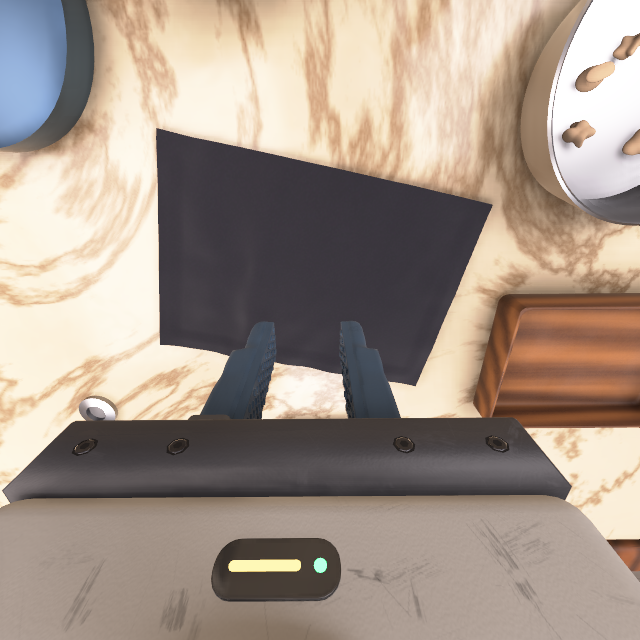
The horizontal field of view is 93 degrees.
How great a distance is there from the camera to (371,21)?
0.20 metres

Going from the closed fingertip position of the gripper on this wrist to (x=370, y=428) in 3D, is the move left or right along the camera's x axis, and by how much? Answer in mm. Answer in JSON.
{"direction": "right", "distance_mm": 18}

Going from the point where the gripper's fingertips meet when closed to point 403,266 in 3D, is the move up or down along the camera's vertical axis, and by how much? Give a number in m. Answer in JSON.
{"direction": "up", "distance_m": 0.056}

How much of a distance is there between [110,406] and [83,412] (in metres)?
0.03

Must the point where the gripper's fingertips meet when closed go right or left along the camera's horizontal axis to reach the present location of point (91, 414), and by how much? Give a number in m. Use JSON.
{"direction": "left", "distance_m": 0.243}

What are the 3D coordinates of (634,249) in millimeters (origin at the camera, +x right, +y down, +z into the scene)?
(270, -60, 261)

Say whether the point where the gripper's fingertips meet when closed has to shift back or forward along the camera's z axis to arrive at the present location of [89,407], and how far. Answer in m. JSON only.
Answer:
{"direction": "forward", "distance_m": 0.166}

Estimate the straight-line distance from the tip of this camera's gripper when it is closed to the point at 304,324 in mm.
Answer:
123

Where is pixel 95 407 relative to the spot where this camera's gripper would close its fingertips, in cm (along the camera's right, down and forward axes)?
(-23.6, 8.5, 16.6)

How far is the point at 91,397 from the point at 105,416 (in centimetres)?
2.8

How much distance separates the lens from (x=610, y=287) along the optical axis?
276 millimetres

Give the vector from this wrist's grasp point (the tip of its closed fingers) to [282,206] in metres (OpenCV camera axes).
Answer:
(-0.023, -0.100, 0.078)

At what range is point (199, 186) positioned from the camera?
235 mm

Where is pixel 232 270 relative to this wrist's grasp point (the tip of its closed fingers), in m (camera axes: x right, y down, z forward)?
(-0.069, -0.052, 0.100)

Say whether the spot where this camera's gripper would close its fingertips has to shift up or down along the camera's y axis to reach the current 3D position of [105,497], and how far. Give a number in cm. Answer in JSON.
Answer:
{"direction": "down", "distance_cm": 2.5}

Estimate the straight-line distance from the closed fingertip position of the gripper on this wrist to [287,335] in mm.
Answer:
130

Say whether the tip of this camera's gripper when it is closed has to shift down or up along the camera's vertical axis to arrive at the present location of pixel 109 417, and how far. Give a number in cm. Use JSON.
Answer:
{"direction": "down", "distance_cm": 9.6}

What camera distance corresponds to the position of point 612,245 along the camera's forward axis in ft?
0.85

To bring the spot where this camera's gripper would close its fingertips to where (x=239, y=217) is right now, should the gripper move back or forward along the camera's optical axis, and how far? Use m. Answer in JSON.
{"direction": "forward", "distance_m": 0.082}

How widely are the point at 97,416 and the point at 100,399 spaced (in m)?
0.03
